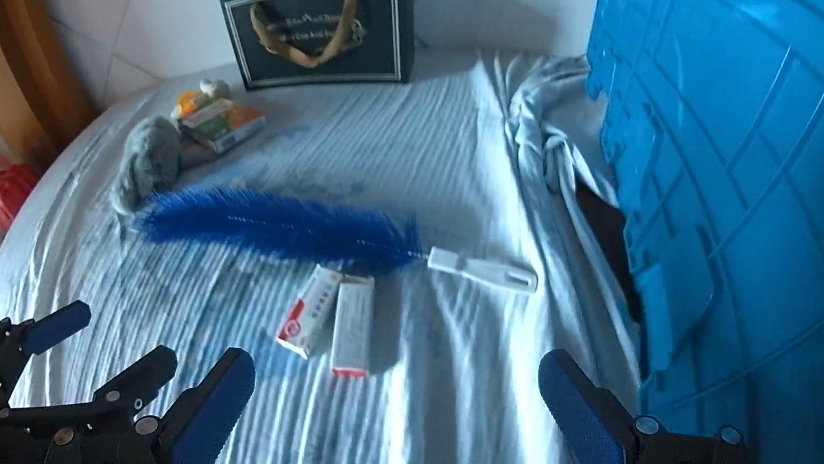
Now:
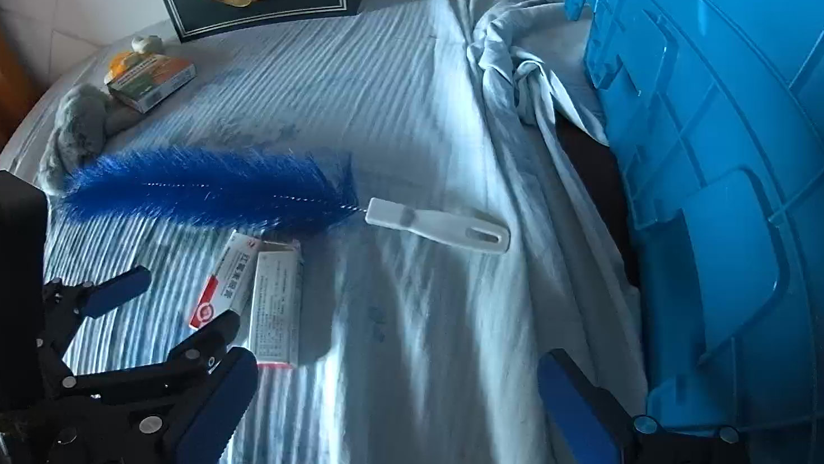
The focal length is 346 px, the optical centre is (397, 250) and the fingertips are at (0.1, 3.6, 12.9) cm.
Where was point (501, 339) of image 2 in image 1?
[529, 358]
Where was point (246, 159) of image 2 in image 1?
[323, 207]
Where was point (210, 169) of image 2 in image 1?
[295, 212]
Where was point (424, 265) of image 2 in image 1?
[471, 300]
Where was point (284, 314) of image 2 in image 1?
[363, 332]
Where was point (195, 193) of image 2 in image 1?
[279, 231]
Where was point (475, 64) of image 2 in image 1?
[512, 139]
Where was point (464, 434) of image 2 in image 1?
[499, 431]
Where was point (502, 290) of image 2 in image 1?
[531, 321]
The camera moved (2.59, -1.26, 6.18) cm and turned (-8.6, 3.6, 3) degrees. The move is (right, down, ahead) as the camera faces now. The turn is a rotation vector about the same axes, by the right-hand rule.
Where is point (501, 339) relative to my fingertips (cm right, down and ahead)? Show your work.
In image 1: (529, 358)
Lens distortion: too large to triangulate
Estimated depth ≈ 17.7 cm
Right of the camera ≈ 5.6 cm
Down from the camera ≈ 4.8 cm
Offset = (right, down, depth) - fingertips = (5.6, 4.8, 17.7) - (0.1, 3.6, 12.9) = (5.5, 1.2, 4.8) cm
Between the fingers? no
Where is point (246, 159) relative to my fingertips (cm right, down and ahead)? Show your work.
In image 1: (323, 207)
Lens distortion: too large to triangulate
Estimated depth ≈ 22.0 cm
Right of the camera ≈ -10.6 cm
Down from the camera ≈ -6.4 cm
Offset = (right, down, depth) - fingertips = (-10.6, -6.4, 22.0) - (0.1, 3.6, 12.9) = (-10.7, -10.0, 9.1) cm
Between the fingers? no
